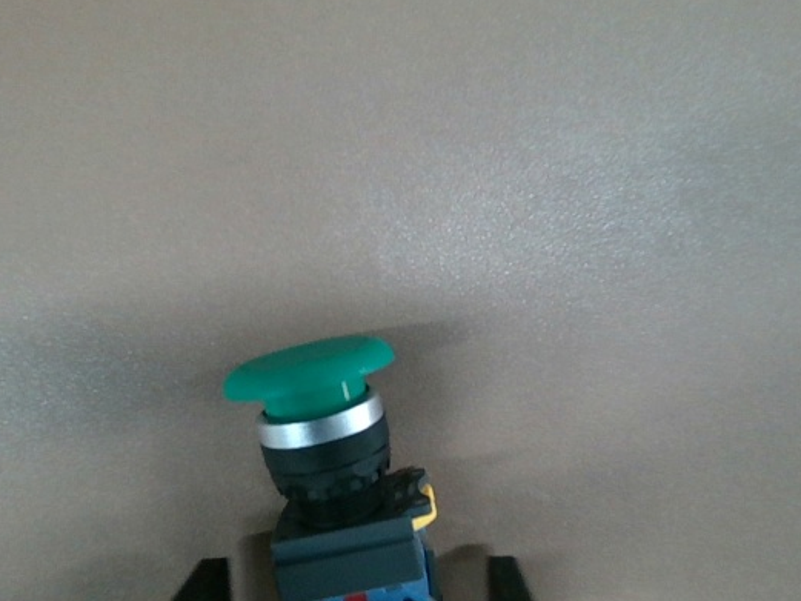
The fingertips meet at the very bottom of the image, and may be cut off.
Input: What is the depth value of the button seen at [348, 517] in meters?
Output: It's roughly 0.128 m from the lens.
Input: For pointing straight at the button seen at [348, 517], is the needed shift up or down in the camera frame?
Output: In the picture, up.
